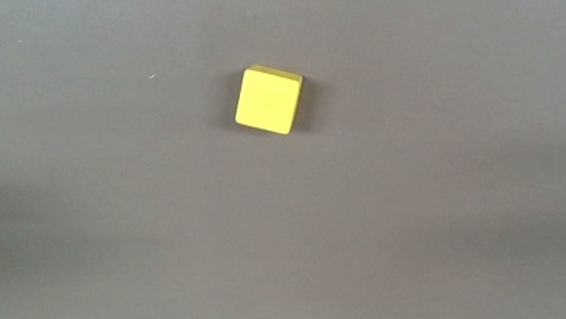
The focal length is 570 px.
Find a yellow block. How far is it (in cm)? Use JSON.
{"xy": [268, 98], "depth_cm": 50.8}
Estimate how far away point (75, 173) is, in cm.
58.0
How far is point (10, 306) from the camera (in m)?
0.625
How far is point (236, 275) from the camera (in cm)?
60.6
